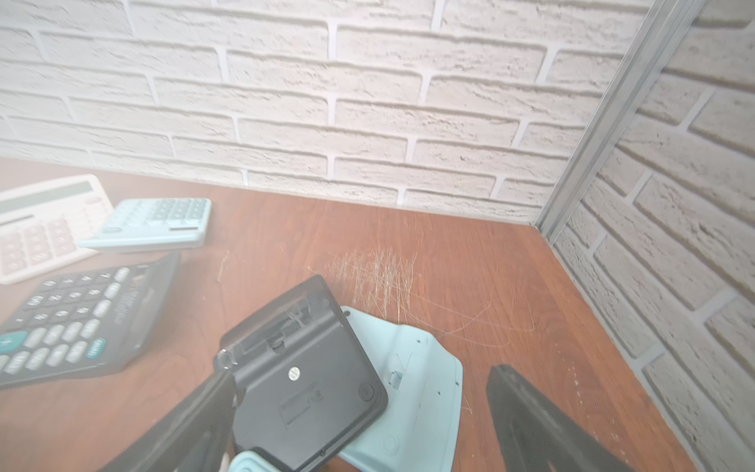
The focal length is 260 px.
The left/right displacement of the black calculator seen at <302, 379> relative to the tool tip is 5.2 centimetres to the left.
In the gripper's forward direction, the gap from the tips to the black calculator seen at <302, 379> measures 8.0 centimetres.
